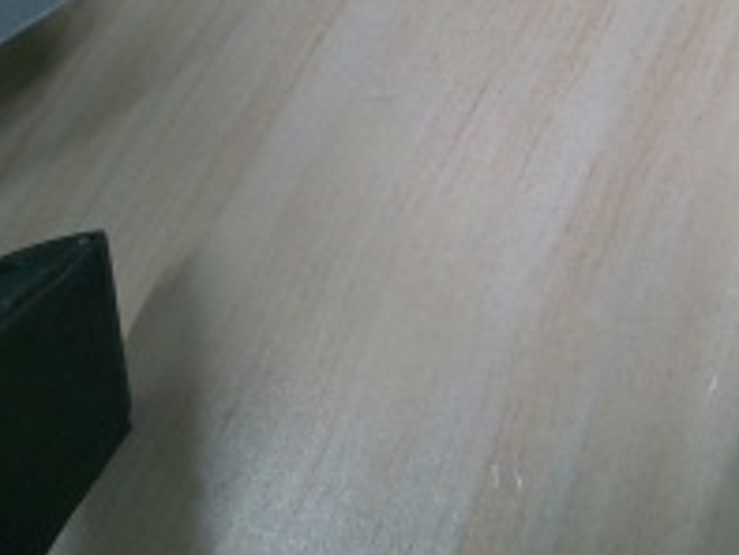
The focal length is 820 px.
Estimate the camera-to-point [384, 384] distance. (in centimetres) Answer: 10.0 cm
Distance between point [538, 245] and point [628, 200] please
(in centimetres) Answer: 1.4 cm
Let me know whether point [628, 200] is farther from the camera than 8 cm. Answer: Yes
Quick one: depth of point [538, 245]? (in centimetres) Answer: 10.6 cm
